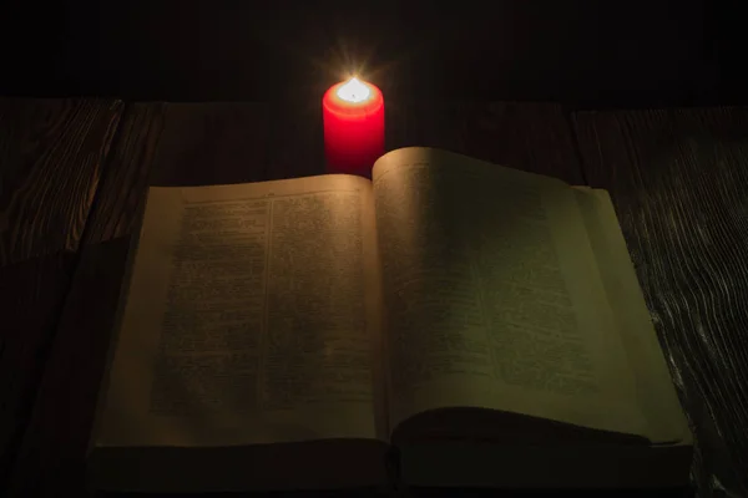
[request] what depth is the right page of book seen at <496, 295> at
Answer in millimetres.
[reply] About 671 mm
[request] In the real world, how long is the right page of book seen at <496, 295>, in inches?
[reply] About 9.3 in
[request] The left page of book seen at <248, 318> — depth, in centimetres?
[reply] About 67.9 cm
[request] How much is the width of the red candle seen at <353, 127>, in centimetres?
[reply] About 4.3 cm
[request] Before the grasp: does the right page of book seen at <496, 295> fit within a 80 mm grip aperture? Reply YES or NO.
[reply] NO
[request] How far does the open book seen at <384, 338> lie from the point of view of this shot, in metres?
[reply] About 0.661 m
